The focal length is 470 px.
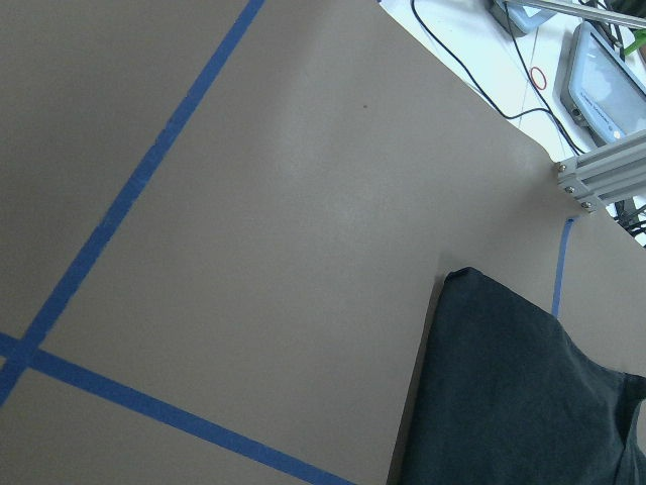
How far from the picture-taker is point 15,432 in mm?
229

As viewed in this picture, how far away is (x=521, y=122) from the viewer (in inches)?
28.67

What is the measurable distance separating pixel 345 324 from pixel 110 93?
220mm

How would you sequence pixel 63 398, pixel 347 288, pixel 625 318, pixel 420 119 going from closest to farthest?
pixel 63 398
pixel 347 288
pixel 420 119
pixel 625 318

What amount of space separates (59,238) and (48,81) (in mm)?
97

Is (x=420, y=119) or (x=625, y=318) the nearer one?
(x=420, y=119)

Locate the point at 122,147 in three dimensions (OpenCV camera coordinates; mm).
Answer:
(-124, -61, 291)

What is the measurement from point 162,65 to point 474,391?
1.144 feet

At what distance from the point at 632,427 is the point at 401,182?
1.222 ft

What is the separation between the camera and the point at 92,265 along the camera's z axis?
0.265 m

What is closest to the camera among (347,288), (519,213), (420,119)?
(347,288)

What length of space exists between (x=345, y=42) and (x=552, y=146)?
1.608 feet

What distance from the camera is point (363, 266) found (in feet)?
1.200

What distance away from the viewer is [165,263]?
0.940 ft

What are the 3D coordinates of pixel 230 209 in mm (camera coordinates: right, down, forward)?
(-63, -24, 318)

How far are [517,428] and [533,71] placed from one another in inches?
24.24

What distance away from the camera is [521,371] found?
42.7 centimetres

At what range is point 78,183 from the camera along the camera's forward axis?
0.272 meters

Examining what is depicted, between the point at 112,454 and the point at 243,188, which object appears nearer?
the point at 112,454

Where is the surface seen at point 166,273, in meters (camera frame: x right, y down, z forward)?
(-0.096, 0.017, 0.285)

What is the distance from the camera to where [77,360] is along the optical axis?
0.820 feet

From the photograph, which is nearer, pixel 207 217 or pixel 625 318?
pixel 207 217

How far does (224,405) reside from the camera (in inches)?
11.18
